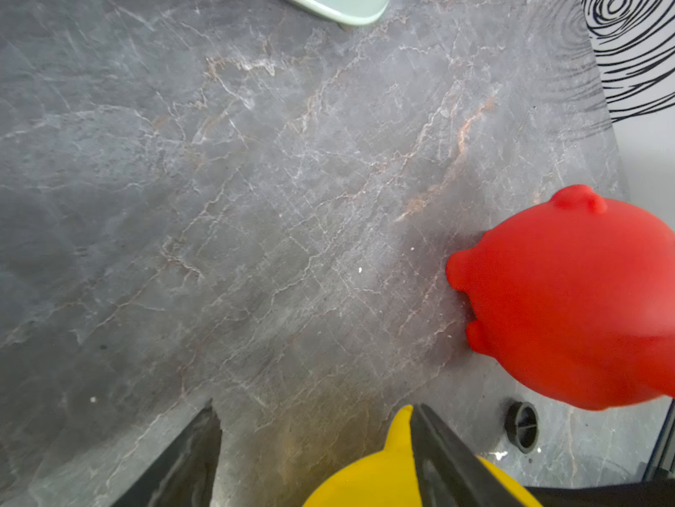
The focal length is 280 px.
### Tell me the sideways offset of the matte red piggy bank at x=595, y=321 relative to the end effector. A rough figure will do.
14 cm right

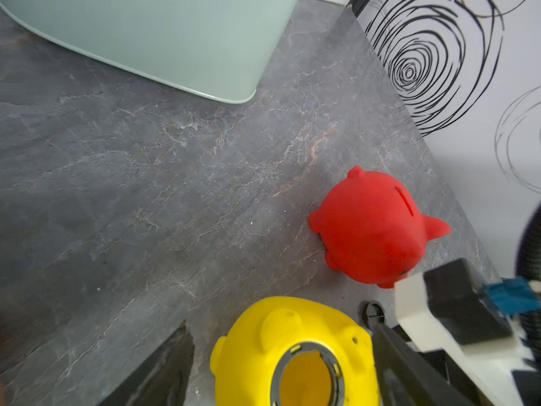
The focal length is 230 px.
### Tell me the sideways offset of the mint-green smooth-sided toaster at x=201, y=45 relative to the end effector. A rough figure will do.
7 cm left

